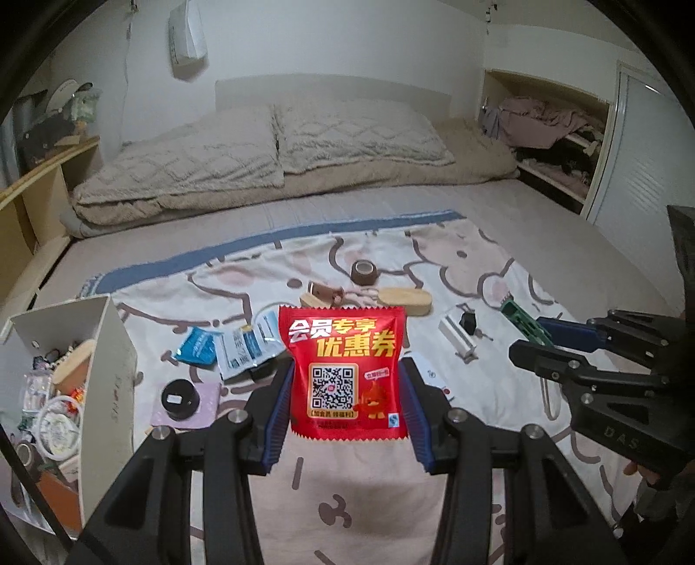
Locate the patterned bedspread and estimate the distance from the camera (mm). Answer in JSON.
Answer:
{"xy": [348, 500], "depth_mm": 204}

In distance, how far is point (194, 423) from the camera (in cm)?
24.9

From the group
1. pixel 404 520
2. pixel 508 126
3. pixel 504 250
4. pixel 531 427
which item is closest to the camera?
pixel 531 427

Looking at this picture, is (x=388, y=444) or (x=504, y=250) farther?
(x=504, y=250)

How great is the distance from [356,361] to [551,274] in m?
0.641

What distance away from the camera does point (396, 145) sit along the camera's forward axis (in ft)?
2.708

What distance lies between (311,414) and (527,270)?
0.610 meters

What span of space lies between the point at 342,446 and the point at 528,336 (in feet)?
0.686

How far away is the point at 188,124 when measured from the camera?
27.95 inches

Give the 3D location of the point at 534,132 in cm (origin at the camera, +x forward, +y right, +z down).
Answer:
(86.9, 92.9, -81.1)

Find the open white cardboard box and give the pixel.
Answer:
(111, 370)

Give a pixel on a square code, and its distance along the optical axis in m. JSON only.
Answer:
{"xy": [345, 372], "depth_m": 0.117}

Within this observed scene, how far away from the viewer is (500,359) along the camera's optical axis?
13.23 inches

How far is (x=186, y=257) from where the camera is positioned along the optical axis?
1.545 feet

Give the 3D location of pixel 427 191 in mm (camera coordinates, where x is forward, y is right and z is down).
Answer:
(840, 284, -370)

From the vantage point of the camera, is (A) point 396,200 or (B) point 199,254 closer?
(B) point 199,254

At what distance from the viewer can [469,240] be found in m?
0.553

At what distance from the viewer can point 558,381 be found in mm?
106

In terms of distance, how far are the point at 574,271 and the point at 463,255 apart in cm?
37.2

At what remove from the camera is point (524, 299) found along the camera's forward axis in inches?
16.96
